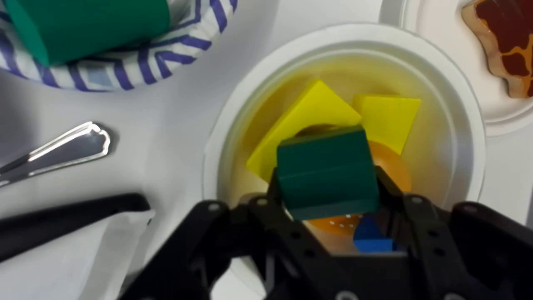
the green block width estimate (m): 0.04
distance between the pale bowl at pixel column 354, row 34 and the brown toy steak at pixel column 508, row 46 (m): 0.15
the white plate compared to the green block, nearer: green block
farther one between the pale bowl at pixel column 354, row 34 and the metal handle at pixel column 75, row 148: metal handle
